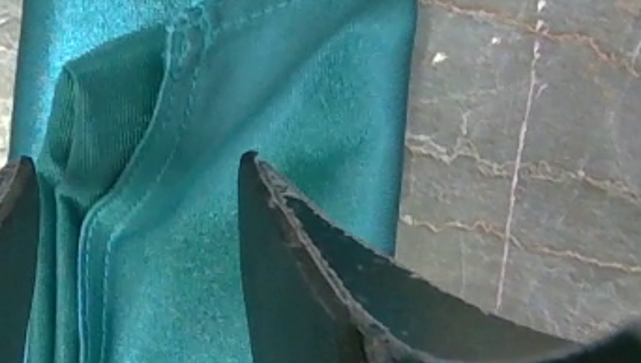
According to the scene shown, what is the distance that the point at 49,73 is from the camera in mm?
180

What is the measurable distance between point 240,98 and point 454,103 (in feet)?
0.158

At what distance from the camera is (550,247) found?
0.194 metres

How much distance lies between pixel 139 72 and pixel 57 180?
30mm

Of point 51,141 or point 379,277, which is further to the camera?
point 51,141

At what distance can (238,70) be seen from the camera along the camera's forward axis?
0.173 metres

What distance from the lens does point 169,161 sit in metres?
0.175

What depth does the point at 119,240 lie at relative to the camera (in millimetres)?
178

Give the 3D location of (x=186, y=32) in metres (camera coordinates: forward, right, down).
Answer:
(0.165, -0.028, -0.031)

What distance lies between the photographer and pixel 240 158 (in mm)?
166

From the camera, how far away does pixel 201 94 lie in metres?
0.171

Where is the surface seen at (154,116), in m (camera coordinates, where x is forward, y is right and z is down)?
(0.170, -0.035, -0.014)

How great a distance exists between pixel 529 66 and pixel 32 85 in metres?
0.112

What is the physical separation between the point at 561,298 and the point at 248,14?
9.3 cm

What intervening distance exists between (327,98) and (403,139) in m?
0.020

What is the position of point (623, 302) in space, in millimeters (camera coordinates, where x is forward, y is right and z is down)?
(196, 63, 25)

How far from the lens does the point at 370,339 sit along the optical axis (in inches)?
2.98

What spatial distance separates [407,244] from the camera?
0.630 feet

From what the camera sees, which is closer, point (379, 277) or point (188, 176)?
point (379, 277)

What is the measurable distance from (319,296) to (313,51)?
9.8 centimetres
